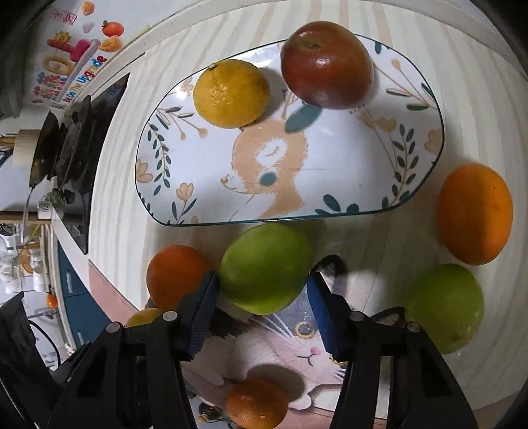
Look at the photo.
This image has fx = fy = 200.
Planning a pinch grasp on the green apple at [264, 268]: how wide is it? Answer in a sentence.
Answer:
The green apple at [264, 268] is roughly 49mm across.
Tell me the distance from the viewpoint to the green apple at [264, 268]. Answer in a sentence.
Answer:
The camera is separated from the green apple at [264, 268] by 106mm.
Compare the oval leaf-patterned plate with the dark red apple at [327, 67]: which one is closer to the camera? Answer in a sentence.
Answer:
Comparing the oval leaf-patterned plate with the dark red apple at [327, 67], the nearer to the camera is the dark red apple.
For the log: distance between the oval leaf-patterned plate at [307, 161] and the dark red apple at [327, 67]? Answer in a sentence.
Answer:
The distance separating the oval leaf-patterned plate at [307, 161] and the dark red apple at [327, 67] is roughly 69mm.
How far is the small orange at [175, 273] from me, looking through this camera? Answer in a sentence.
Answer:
The camera sees the small orange at [175, 273] at a depth of 138mm.
